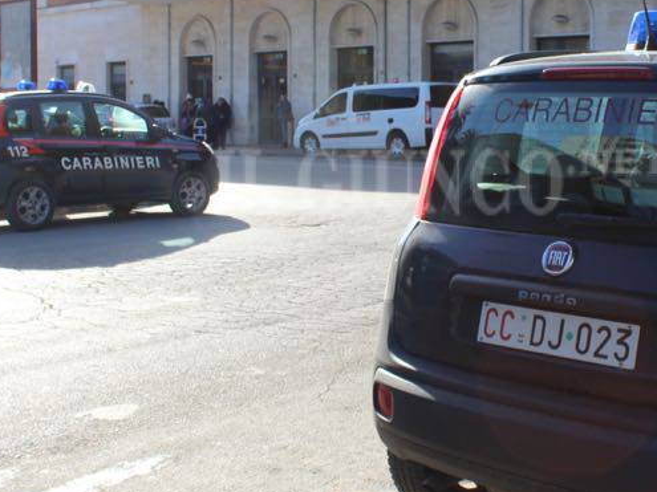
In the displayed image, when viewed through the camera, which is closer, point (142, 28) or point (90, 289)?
point (90, 289)

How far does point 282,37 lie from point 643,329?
3139 centimetres

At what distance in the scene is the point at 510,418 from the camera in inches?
118

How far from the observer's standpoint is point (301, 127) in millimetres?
27793

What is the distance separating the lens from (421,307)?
131 inches

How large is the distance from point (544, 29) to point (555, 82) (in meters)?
24.5

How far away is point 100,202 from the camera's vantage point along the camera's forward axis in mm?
12911

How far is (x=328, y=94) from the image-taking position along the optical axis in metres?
31.7

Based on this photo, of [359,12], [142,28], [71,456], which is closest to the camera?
[71,456]

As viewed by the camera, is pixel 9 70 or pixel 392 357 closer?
pixel 392 357

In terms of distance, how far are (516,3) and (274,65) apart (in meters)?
9.70

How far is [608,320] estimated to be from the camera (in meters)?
2.85

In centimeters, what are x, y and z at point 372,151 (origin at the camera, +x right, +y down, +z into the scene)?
(110, -237, 2609)

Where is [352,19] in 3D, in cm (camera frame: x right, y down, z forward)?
(72, -683, 3111)

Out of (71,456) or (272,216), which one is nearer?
(71,456)

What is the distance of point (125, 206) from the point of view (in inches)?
534

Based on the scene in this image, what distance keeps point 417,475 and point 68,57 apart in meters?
39.8

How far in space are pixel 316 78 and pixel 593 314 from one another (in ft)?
97.5

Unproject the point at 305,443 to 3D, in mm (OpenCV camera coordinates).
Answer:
(-92, 860, 4656)

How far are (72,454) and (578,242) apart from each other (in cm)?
259

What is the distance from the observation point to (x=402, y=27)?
29.6 m

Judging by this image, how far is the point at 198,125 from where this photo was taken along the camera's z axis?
106ft

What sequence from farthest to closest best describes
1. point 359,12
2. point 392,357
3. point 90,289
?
point 359,12 → point 90,289 → point 392,357
